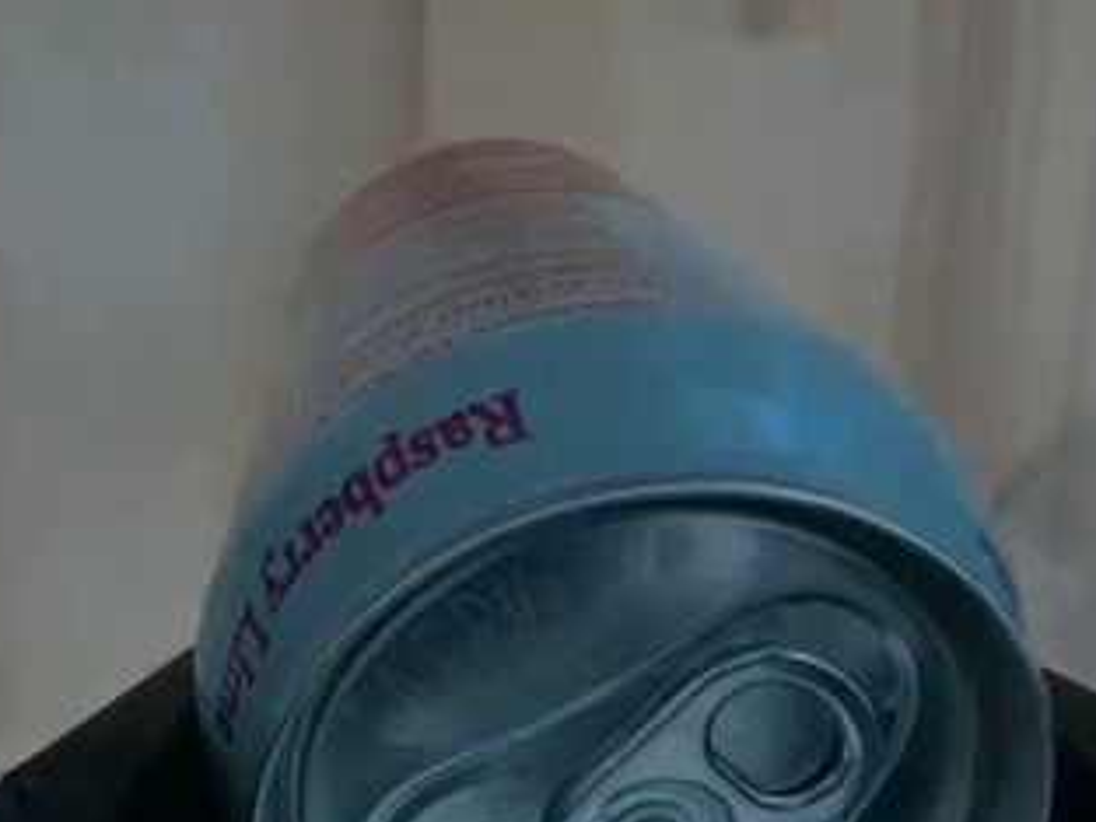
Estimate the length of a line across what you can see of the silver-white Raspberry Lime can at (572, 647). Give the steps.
Physical span ≈ 6.1 cm
Edges: (230, 544), (1051, 792)
Apparent span = √((1051 - 230)² + (792 - 544)²) = 858 px
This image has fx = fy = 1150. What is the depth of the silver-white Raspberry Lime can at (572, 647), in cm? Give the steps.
Distance = focal length · physical span / apparent span = 1150 · 6.1 / 858 = 8.2 cm
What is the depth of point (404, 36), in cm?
24.6
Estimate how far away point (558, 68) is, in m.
0.252
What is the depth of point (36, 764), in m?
0.077
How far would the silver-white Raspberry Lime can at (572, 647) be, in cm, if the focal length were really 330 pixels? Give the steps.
Distance = focal length · physical span / apparent span = 330 · 6.1 / 858 = 2.3 cm
